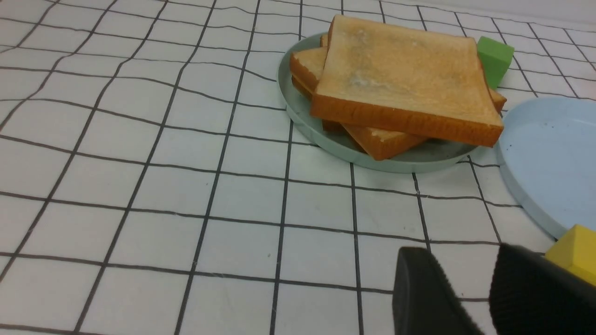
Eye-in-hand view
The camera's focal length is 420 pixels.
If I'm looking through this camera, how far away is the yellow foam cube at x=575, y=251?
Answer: about 24.3 cm
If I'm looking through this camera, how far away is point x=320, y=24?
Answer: about 44.8 cm
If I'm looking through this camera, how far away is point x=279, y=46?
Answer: about 40.9 cm
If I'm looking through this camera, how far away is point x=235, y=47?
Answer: about 39.6 cm
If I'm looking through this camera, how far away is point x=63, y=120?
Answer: about 29.6 cm
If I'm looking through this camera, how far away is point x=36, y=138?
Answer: about 28.3 cm
